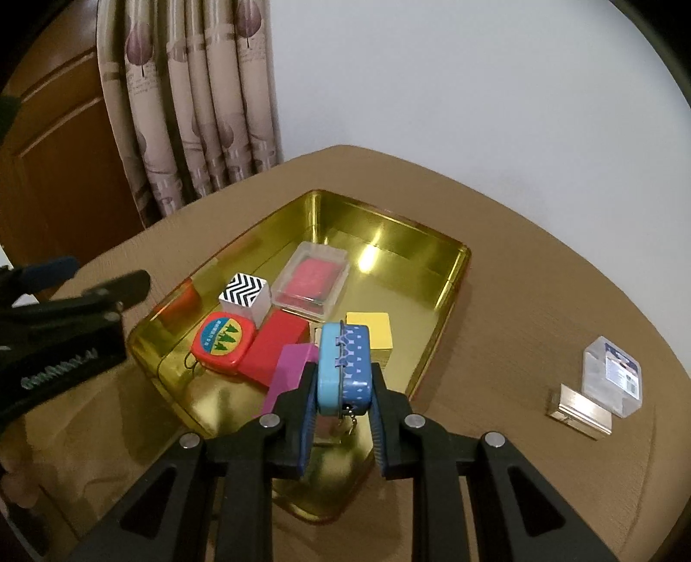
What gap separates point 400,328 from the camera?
0.236m

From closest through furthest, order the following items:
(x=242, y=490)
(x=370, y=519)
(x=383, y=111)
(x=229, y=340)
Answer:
(x=242, y=490)
(x=370, y=519)
(x=229, y=340)
(x=383, y=111)

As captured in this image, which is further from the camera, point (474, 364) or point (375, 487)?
point (474, 364)

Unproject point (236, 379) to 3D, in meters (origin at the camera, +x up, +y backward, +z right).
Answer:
(-0.071, -0.199, -0.088)

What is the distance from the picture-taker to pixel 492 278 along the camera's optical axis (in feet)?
0.926

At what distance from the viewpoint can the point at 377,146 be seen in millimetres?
536

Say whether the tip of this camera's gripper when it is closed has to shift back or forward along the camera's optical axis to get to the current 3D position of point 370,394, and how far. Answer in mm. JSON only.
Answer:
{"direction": "back", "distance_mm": 28}

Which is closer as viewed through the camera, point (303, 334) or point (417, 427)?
point (417, 427)

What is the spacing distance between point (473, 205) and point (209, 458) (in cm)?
45.6

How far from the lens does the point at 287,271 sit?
0.249 m

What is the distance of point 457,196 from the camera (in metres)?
0.403

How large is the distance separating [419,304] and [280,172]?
360mm

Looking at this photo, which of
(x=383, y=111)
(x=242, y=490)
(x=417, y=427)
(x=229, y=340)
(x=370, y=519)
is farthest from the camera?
(x=383, y=111)

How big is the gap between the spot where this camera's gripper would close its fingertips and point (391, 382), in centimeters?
9.1

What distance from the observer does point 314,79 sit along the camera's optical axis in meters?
0.510

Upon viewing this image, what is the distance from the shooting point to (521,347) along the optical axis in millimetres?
222

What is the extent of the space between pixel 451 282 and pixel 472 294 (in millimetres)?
29

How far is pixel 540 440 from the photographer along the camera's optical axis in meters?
0.160

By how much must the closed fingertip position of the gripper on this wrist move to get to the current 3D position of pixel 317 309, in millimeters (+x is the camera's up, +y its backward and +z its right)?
(23, -101, -24)

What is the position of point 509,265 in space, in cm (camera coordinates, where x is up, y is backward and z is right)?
(3.8, -29.8, 21.6)

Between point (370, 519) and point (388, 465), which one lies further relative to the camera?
point (370, 519)

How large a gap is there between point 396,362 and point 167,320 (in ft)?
0.655

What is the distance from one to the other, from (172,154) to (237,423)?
0.621 m

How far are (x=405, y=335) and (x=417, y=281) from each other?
6.8cm

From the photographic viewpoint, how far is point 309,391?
99 millimetres

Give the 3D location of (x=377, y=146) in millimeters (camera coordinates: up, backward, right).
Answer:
(334, -536, 77)

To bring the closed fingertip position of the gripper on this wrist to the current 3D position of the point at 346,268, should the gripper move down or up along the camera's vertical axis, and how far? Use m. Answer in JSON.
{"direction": "up", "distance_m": 0.061}
